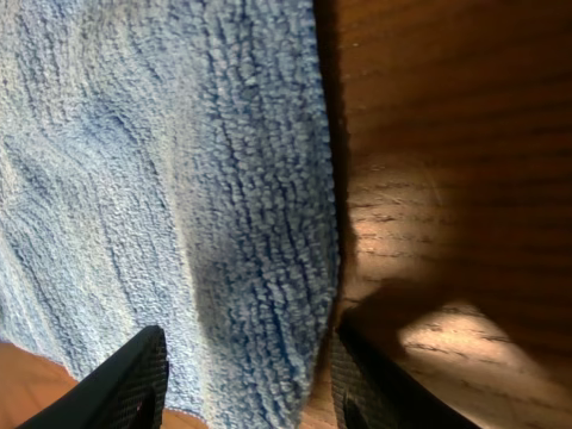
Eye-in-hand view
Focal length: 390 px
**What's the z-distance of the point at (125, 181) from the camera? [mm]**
117 mm

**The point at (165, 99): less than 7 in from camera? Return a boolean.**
True

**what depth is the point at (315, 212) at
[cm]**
8.0 cm

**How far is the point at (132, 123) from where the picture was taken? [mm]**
105 mm

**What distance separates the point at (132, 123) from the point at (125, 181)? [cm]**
2.1 cm

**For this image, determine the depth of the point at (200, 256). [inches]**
3.9 in

